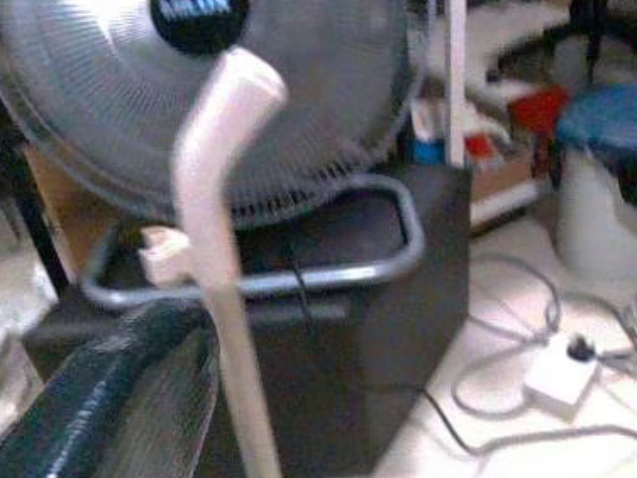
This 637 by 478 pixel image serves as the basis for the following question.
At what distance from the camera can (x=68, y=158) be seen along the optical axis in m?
0.79

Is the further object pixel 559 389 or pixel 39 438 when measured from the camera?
pixel 559 389

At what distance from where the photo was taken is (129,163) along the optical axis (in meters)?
0.77

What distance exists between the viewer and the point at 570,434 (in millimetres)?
983

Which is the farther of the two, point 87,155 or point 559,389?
point 559,389

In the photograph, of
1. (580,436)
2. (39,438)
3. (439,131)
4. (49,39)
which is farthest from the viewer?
(439,131)

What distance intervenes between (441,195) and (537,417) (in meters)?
0.37

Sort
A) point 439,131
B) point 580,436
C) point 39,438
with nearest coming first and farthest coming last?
point 39,438 < point 580,436 < point 439,131

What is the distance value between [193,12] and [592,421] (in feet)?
2.60

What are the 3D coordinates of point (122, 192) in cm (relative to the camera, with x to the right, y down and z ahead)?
(-22.0, -5.2, 80.6)

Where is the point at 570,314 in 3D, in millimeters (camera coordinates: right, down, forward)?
(455, 137, 1195)

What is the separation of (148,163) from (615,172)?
740 millimetres

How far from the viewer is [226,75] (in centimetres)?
28.6

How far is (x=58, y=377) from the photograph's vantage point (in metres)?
0.08

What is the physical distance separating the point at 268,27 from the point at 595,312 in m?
0.81

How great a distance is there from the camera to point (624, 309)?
1184 mm

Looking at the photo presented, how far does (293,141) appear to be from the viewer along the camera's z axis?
30.31 inches

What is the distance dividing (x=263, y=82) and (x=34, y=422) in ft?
0.76

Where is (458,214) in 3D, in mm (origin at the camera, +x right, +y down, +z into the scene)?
(216, -37, 1043)

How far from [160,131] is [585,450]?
72.8cm

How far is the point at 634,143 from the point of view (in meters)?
1.06

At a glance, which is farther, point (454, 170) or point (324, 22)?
point (454, 170)

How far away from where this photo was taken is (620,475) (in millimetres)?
915
